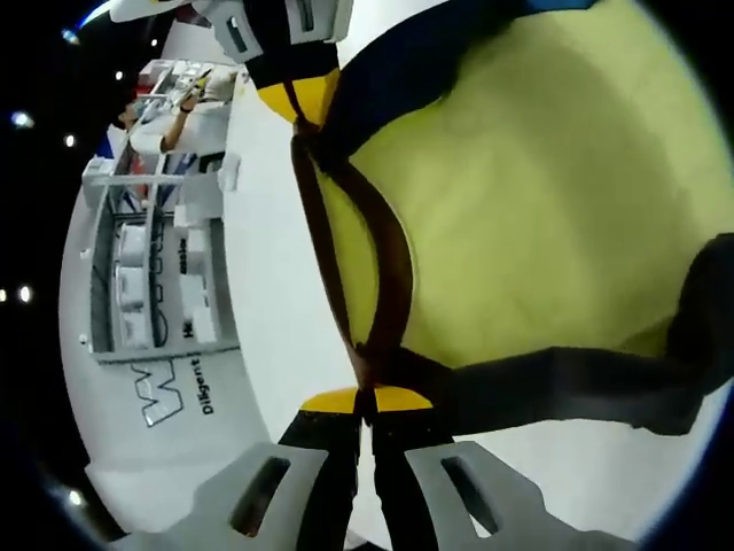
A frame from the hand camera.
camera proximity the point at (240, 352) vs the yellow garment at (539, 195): the yellow garment at (539, 195)
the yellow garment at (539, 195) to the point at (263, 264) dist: 467 millimeters
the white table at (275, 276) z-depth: 409 millimeters
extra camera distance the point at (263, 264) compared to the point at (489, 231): 308 millimeters
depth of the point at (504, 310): 143 millimeters
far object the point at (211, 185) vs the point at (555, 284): the point at (211, 185)
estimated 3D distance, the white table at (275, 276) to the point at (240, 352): 2083 millimeters
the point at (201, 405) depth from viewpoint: 1576 millimeters
